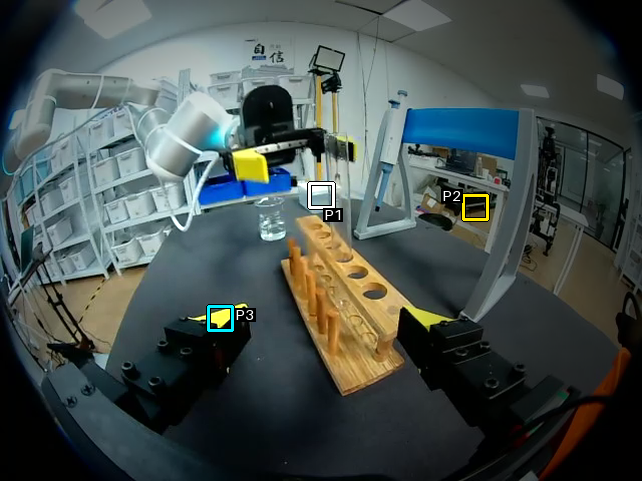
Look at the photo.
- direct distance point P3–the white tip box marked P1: 52.6 cm
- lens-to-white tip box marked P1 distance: 58.5 cm
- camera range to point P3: 8.1 cm
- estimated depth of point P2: 287.9 cm
